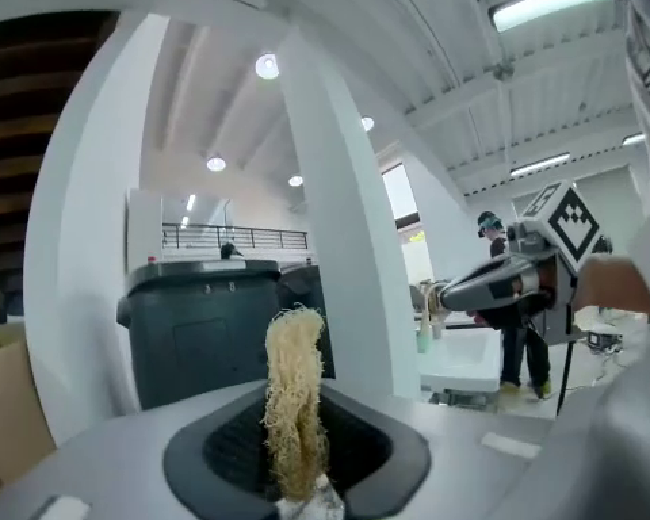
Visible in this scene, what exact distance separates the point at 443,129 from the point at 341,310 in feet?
9.767

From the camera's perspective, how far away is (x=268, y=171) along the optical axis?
18.175ft

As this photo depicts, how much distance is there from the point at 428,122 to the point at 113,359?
121.00 inches

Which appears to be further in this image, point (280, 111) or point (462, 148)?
point (280, 111)

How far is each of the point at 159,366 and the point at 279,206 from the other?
6.557 m

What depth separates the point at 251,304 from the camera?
2.046 ft

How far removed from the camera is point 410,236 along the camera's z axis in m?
6.040

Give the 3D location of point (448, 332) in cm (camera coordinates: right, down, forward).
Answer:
(89.0, 48.8, 130.5)

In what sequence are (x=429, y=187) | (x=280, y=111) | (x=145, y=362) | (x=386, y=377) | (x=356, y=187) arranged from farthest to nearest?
(x=429, y=187), (x=280, y=111), (x=356, y=187), (x=386, y=377), (x=145, y=362)

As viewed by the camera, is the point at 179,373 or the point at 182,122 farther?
the point at 182,122

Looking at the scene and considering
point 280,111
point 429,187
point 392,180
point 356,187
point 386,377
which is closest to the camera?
point 386,377

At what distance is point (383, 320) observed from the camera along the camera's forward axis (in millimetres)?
580

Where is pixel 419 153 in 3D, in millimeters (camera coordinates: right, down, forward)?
(1240, -1387, 2479)

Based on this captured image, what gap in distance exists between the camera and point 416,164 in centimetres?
567.3

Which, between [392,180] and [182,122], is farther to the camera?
[392,180]

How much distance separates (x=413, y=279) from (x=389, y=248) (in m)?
5.796

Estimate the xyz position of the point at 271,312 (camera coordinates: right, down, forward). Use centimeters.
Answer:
(-18.7, 18.4, 68.3)

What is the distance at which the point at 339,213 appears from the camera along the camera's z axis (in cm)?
70.1

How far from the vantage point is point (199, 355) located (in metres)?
0.458

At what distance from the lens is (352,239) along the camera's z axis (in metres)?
0.662

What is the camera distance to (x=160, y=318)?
42.0cm

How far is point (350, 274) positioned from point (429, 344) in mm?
783

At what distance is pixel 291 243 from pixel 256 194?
78.25 inches
